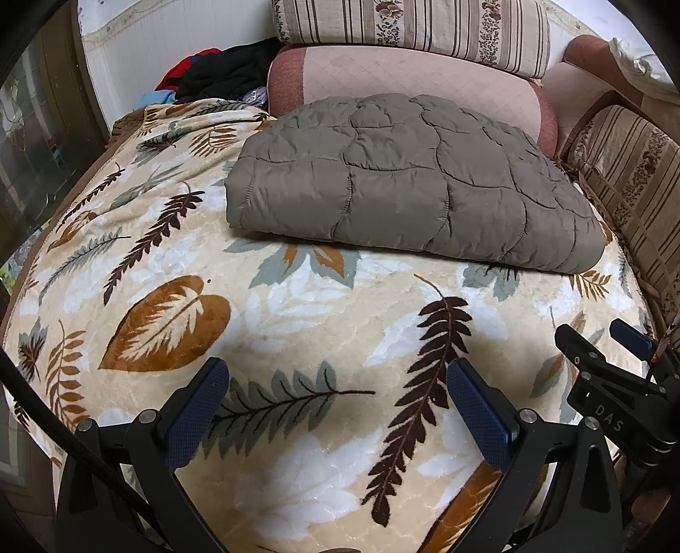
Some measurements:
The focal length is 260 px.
Find the real distance, not the image one, between the leaf-patterned blanket at (297, 323) and the grey-brown quilted padded garment at (407, 187).
Answer: 164 mm
Estimate the distance between the camera and the leaf-patterned blanket at (297, 323).
Answer: 241 mm
What's the camera-distance offset of pixel (338, 92) beyond pixel (146, 248)?
Answer: 195 mm
What distance separates the grey-brown quilted padded garment at (407, 187) from the camera?
Answer: 227 mm
Check if pixel (330, 226) is closer to camera than pixel (180, 138). Reply YES or NO.
Answer: YES
Judging from the image, how far is pixel (468, 480) from pixel (146, 248)?
Answer: 451 mm
For this image, determine the depth of pixel (468, 480).
Answer: 152 mm
